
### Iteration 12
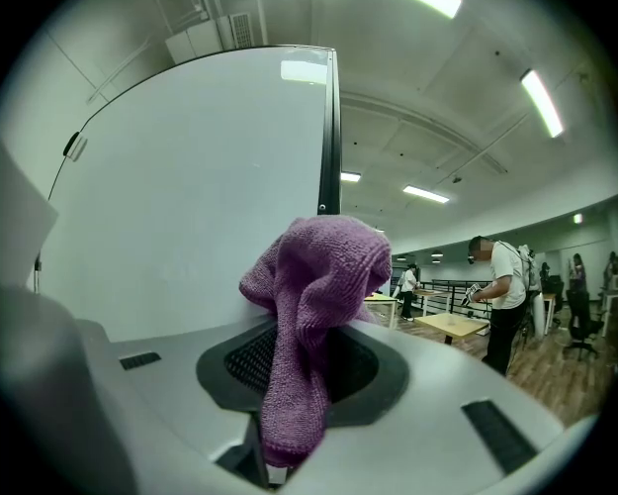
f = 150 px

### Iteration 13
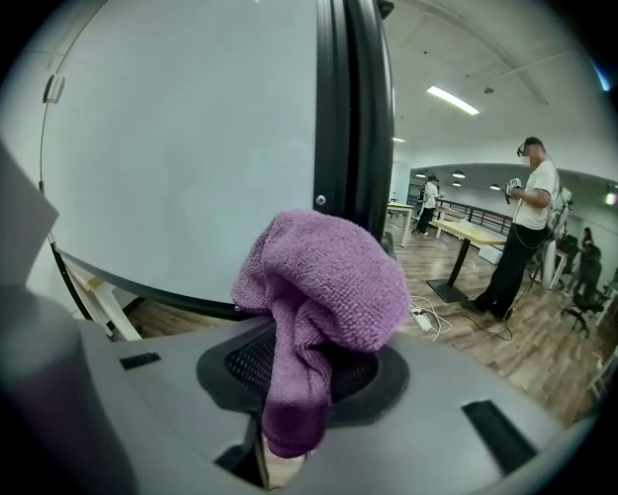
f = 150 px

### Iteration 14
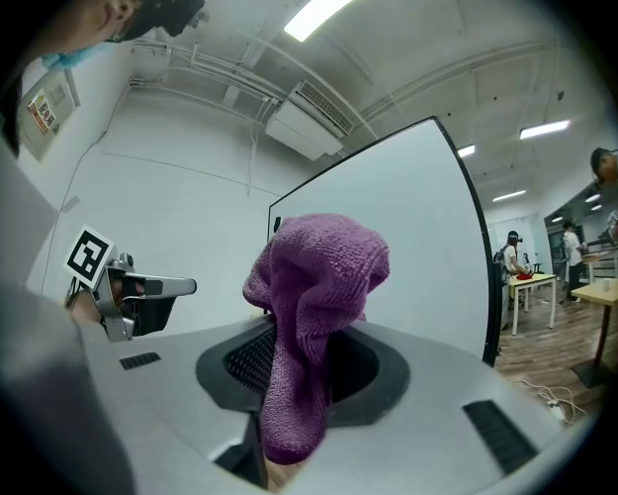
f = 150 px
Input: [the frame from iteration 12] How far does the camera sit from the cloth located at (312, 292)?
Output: Its depth is about 7.4 cm.
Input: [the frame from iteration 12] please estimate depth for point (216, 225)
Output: 12.2 cm.
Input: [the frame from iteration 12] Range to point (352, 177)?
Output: It's 245.4 cm away.
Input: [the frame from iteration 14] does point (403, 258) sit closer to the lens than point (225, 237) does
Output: Yes
